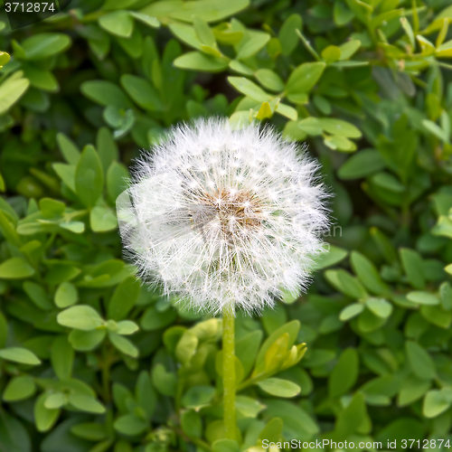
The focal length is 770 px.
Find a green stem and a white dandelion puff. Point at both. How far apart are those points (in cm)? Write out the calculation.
Green stem: at (229, 372), depth: about 19.0 cm
White dandelion puff: at (223, 215), depth: about 18.7 cm
Offset in the image plane: about 3.9 cm
Depth offset = 19.0 - 18.7 = 0.3 cm
Distance = sqrt(offset in the image plane^2 + depth offset^2) = sqrt(3.9^2 + 0.3^2) = 3.9 cm
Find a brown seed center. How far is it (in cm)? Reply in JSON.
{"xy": [229, 212], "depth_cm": 18.7}
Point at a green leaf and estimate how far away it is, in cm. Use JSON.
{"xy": [89, 177], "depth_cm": 20.6}
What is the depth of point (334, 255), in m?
0.21
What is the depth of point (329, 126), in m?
0.21
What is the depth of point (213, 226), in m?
0.19
